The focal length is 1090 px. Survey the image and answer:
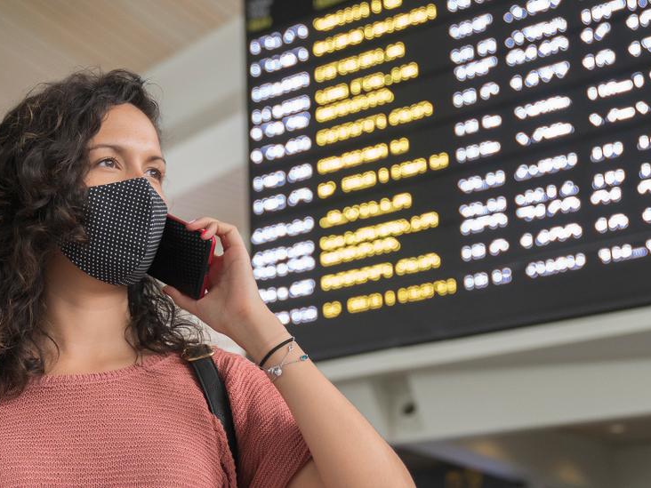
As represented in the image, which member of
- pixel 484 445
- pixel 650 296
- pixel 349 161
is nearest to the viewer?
pixel 650 296

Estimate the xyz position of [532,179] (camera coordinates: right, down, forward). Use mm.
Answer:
(704, -221, 3721)

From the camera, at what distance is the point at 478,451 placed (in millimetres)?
7747

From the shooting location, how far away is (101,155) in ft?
6.06

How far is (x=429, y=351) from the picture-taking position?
3.94 m

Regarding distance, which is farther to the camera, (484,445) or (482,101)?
(484,445)

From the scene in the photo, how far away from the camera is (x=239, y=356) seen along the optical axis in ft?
6.20

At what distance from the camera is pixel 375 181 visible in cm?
412

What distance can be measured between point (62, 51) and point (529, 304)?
11.1 ft

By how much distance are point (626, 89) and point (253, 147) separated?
1.60m

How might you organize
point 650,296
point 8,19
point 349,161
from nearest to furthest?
point 650,296 → point 349,161 → point 8,19

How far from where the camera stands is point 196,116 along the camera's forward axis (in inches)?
266

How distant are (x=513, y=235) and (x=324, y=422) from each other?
2163mm

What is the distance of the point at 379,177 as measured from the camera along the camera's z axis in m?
4.12

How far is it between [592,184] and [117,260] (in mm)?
2197

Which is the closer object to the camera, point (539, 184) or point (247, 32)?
point (539, 184)

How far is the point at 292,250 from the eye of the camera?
4277mm

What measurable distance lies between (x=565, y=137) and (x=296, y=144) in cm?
119

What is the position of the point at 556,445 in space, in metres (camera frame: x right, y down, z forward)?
(1.90, 1.66, 8.98)

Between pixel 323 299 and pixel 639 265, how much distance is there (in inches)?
47.7

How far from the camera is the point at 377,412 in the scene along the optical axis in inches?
176

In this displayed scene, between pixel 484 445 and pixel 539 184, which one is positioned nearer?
pixel 539 184

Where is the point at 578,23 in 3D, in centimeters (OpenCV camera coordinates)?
(87, -76, 377)
